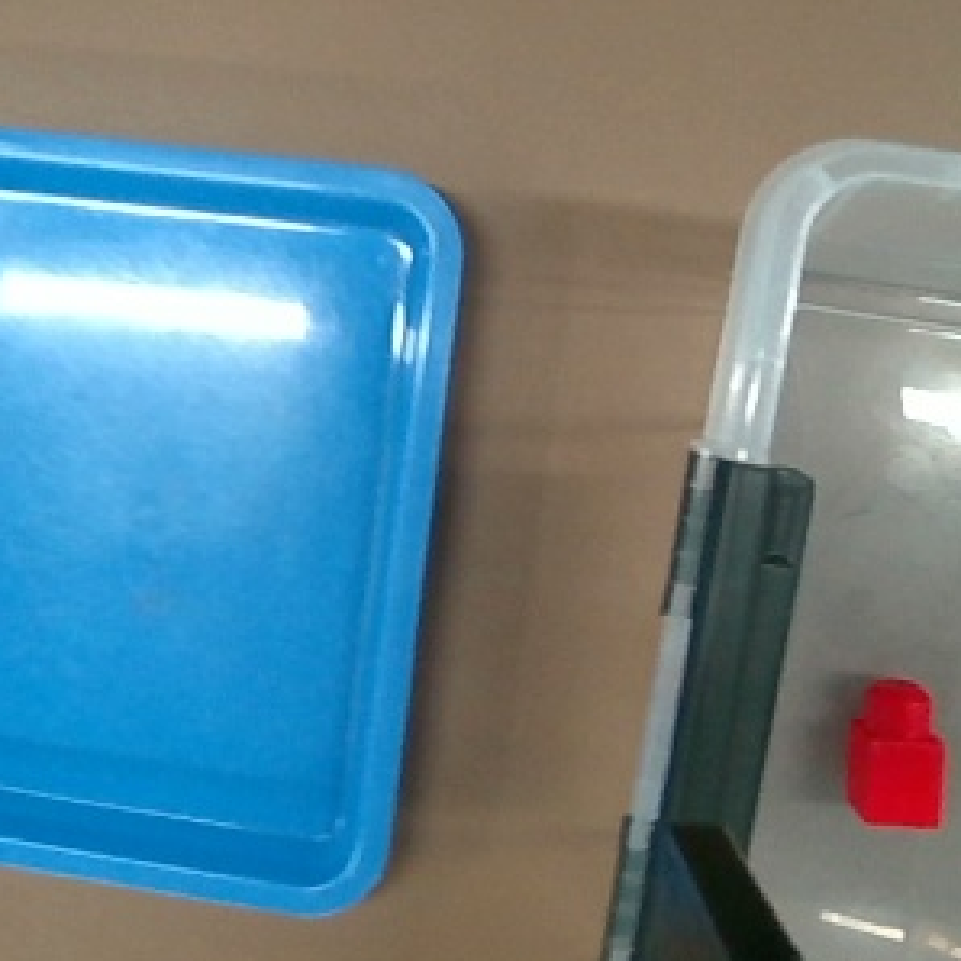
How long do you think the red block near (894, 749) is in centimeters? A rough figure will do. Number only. 6
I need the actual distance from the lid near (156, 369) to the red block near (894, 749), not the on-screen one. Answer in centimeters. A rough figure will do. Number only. 36
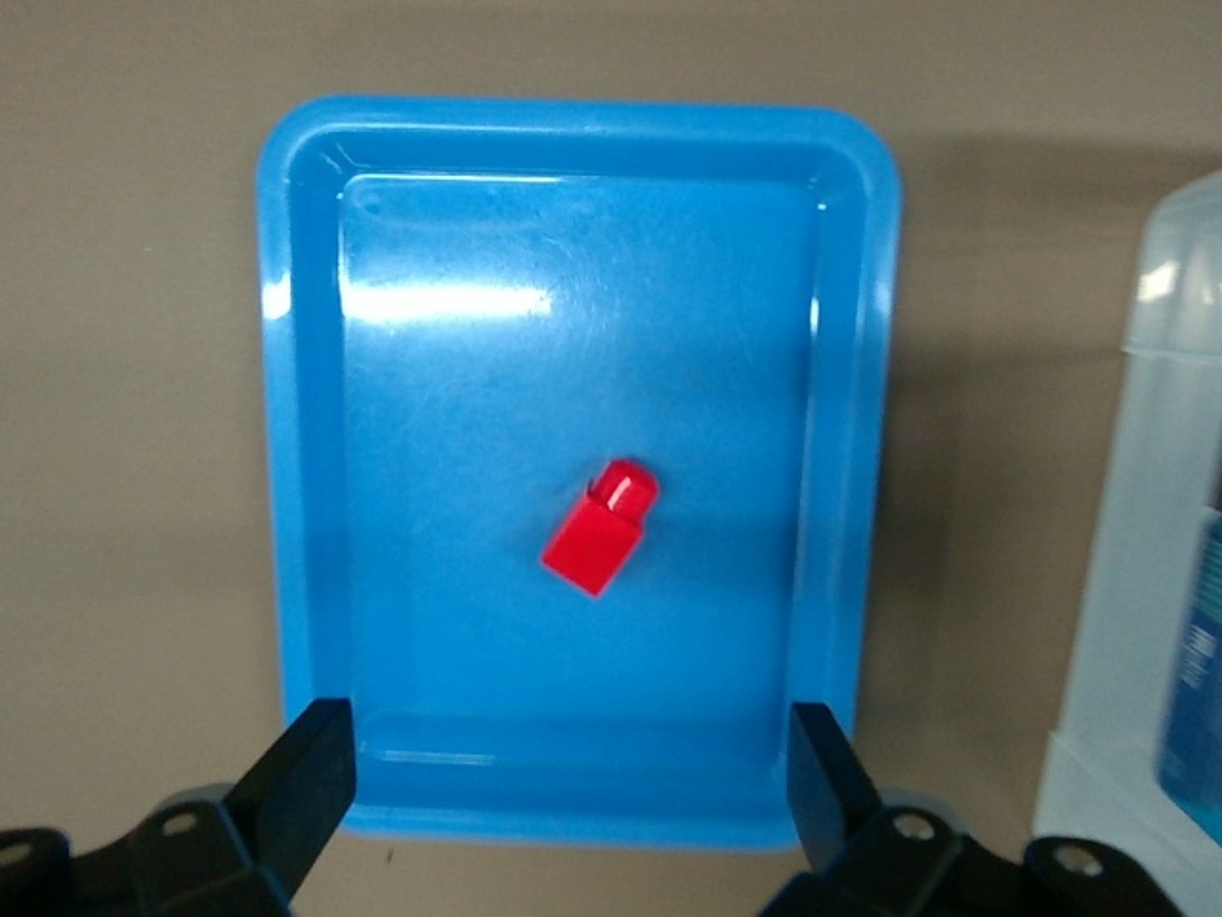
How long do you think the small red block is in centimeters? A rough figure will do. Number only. 6
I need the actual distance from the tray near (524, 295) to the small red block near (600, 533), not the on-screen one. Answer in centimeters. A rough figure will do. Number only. 11
